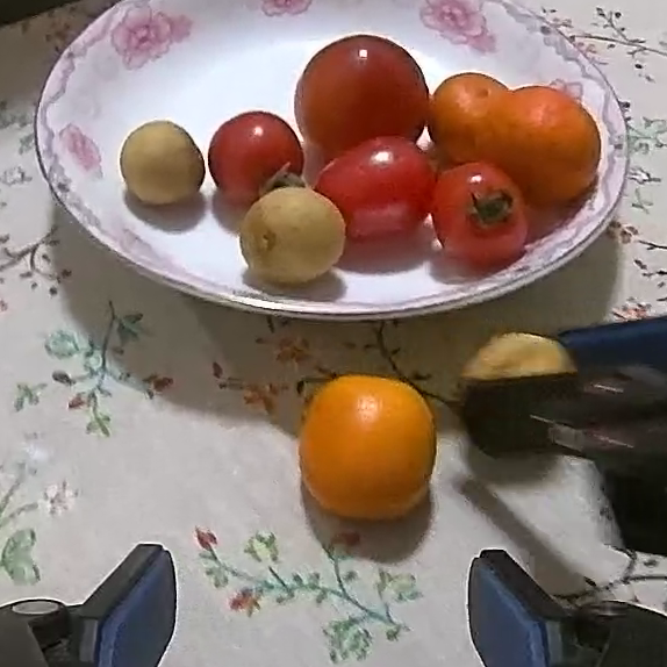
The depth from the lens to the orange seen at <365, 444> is 196 millimeters.
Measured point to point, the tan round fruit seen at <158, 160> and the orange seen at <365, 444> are 108 millimeters apart.
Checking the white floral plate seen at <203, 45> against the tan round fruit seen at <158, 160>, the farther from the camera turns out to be the white floral plate.
